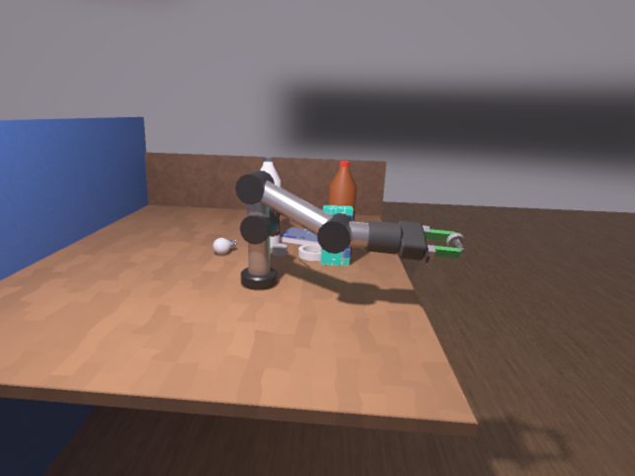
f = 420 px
### What's the depth to pixel (x=315, y=260)?
(A) 1.36m (B) 2.17m (C) 0.54m (D) 0.85m
A

### So how far away from us is pixel (x=215, y=232) in this picture?
(A) 1.62m (B) 5.12m (C) 2.88m
A

### Give me the direct distance from pixel (x=386, y=248) to pixel (x=318, y=434).
(A) 3.07m (B) 1.70m (C) 0.94m (D) 5.55m
C

